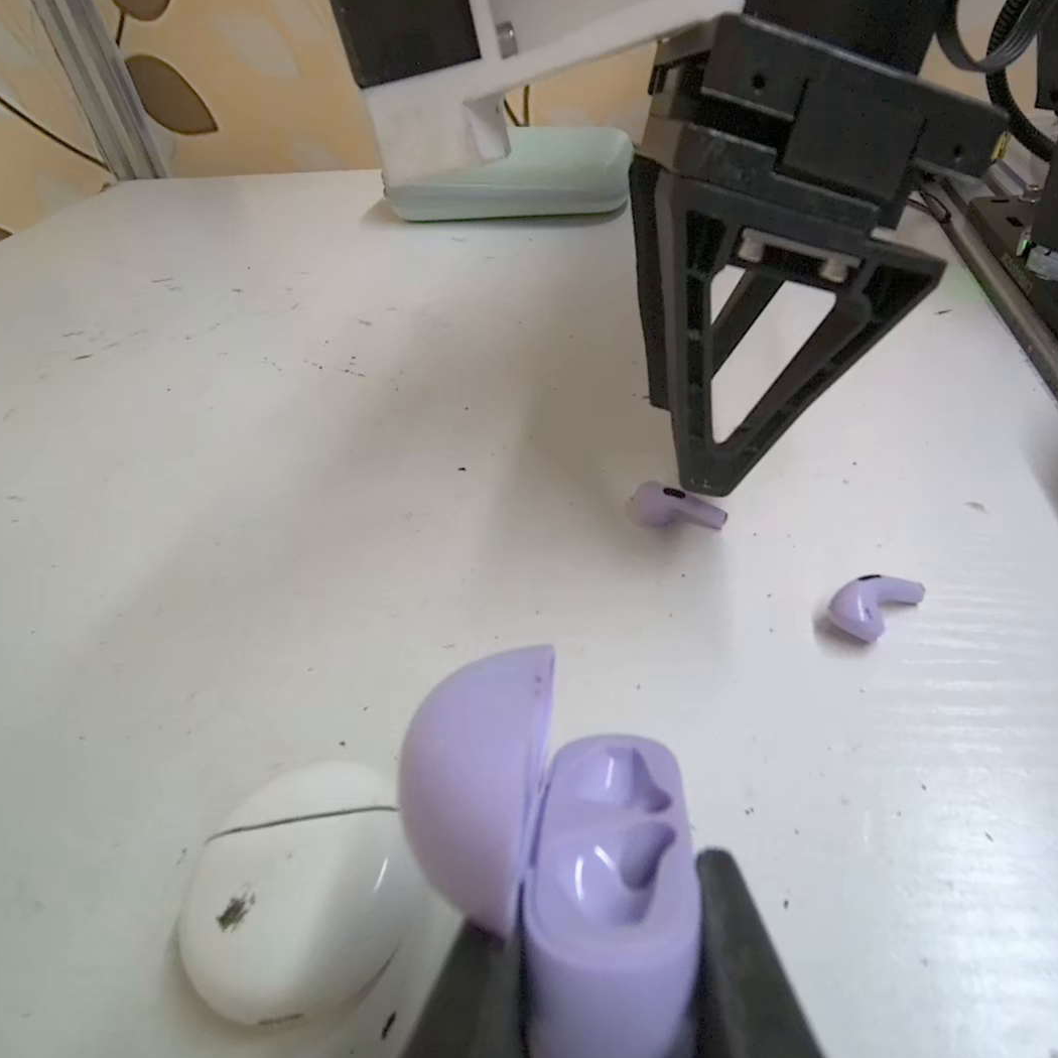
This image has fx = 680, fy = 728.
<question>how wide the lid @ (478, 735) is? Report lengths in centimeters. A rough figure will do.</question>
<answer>2 centimeters</answer>
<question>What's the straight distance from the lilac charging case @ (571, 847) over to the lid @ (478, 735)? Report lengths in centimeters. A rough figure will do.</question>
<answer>2 centimeters</answer>
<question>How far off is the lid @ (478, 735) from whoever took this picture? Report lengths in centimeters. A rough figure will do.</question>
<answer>9 centimeters</answer>
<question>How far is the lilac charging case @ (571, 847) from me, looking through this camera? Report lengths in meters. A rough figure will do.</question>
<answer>0.08 meters</answer>
